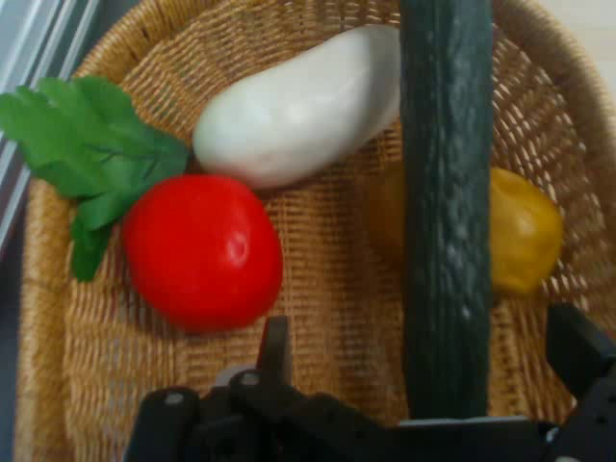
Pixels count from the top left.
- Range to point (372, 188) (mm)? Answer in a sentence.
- The distance between the camera and point (372, 188) comes out to 301 millimeters.
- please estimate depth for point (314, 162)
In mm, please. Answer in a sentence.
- From the viewpoint of this photo, point (314, 162) is 295 millimeters away.
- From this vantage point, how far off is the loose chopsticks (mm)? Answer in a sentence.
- I don't see the loose chopsticks anywhere in the frame.
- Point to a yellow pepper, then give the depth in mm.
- (526, 232), 256 millimeters
